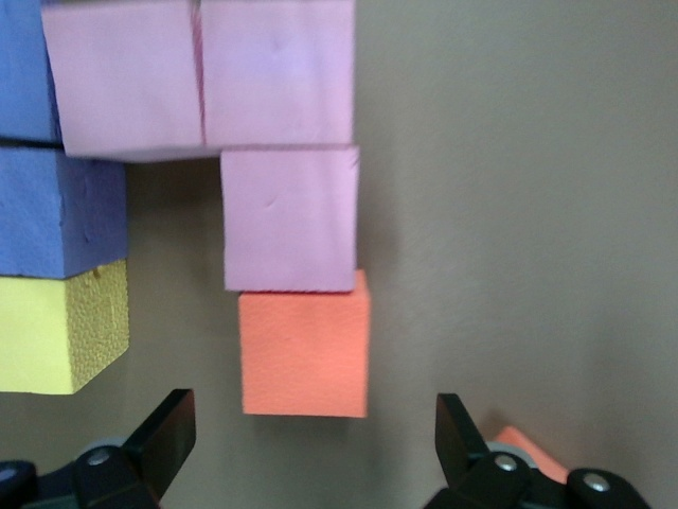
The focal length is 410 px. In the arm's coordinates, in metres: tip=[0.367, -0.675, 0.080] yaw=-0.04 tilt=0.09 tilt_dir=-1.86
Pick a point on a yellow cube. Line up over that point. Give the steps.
Yellow cube: at (58, 323)
Where the gripper would land: (321, 382)
Gap right in the image ≈ -0.124 m
Gap up in the image ≈ 0.028 m
Image right, in the arm's axes = (cos(yaw), sin(yaw)) = (cos(-0.04), sin(-0.04)) = (0.999, -0.040)
Image up, in the arm's axes = (-sin(yaw), cos(yaw)) = (0.040, 0.999)
Move = gap right * image right + gap up * image up = -0.124 * (0.999, -0.040) + 0.028 * (0.040, 0.999) = (-0.123, 0.033) m
New position = tip + move = (0.367, -0.675) + (-0.123, 0.033) = (0.244, -0.642) m
Distance to move = sqrt((-0.123)^2 + 0.033^2) = 0.127 m
Lined up before moving (within 0.02 m)? 0.127 >= 0.02, so no
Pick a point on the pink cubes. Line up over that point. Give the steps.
Pink cubes: at (287, 212)
Where the gripper would land: (321, 382)
Gap right in the image ≈ -0.012 m
Gap up in the image ≈ 0.079 m
Image right, in the arm's axes = (cos(yaw), sin(yaw)) = (cos(-0.04), sin(-0.04)) = (0.999, -0.040)
Image up, in the arm's axes = (-sin(yaw), cos(yaw)) = (0.040, 0.999)
Move = gap right * image right + gap up * image up = -0.012 * (0.999, -0.040) + 0.079 * (0.040, 0.999) = (-0.009, 0.079) m
New position = tip + move = (0.367, -0.675) + (-0.009, 0.079) = (0.358, -0.596) m
Distance to move = sqrt((-0.009)^2 + 0.079^2) = 0.080 m
Lined up before moving (within 0.02 m)? 0.080 >= 0.02, so no
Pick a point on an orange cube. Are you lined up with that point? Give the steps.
Orange cube: at (305, 341)
Where the gripper would land: (321, 382)
Gap right in the image ≈ -0.007 m
Gap up in the image ≈ 0.020 m
Image right, in the arm's axes = (cos(yaw), sin(yaw)) = (cos(-0.04), sin(-0.04)) = (0.999, -0.040)
Image up, in the arm's axes = (-sin(yaw), cos(yaw)) = (0.040, 0.999)
Move = gap right * image right + gap up * image up = -0.007 * (0.999, -0.040) + 0.020 * (0.040, 0.999) = (-0.006, 0.020) m
New position = tip + move = (0.367, -0.675) + (-0.006, 0.020) = (0.361, -0.655) m
Distance to move = sqrt((-0.006)^2 + 0.020^2) = 0.021 m
Lined up (within 0.02 m)? 0.021 >= 0.02, so no
